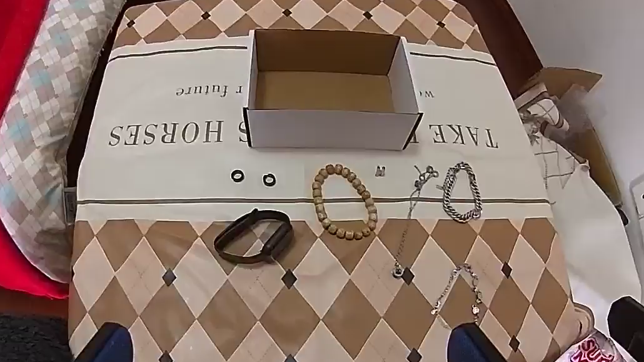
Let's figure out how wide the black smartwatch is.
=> 7.4 centimeters
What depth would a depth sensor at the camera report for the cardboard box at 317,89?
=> 45.6 centimeters
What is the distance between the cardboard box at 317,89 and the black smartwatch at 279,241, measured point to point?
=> 20.3 centimeters
